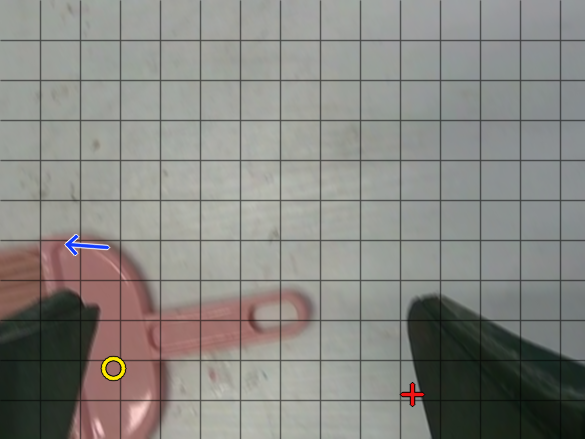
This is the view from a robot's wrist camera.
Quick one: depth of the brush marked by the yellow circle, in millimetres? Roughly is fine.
289 millimeters.
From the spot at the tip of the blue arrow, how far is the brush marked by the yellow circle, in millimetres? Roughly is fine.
69 millimeters.
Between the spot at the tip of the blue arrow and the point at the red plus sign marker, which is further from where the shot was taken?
The spot at the tip of the blue arrow.
